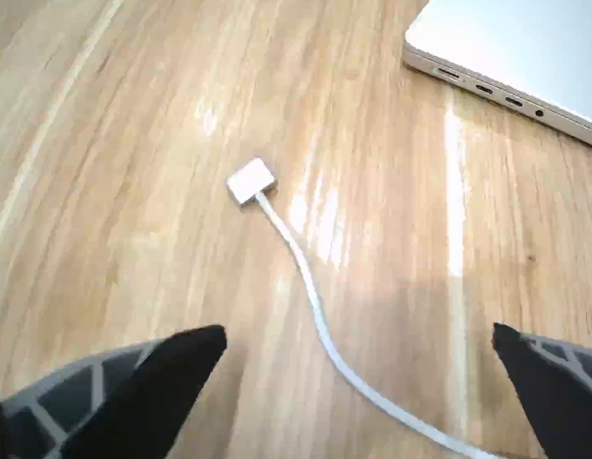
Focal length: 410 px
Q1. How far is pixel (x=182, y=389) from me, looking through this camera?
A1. approximately 9.2 cm

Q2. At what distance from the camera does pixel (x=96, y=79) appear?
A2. approximately 21.3 cm

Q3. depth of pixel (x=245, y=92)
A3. approximately 19.8 cm

